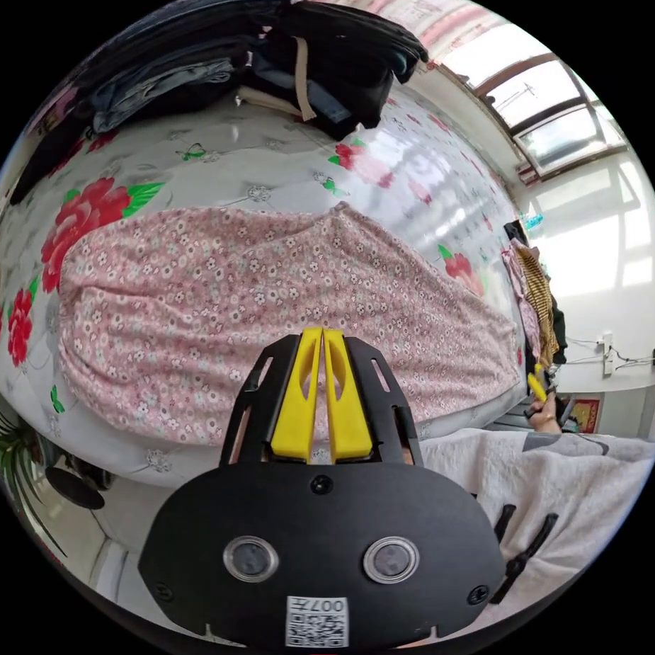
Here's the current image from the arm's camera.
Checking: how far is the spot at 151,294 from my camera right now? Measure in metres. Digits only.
0.168
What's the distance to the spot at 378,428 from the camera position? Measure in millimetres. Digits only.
66
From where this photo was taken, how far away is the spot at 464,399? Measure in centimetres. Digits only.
35.8
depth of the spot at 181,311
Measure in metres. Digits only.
0.186
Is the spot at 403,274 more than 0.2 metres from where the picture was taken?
Yes
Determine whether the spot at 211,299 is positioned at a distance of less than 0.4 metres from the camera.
Yes
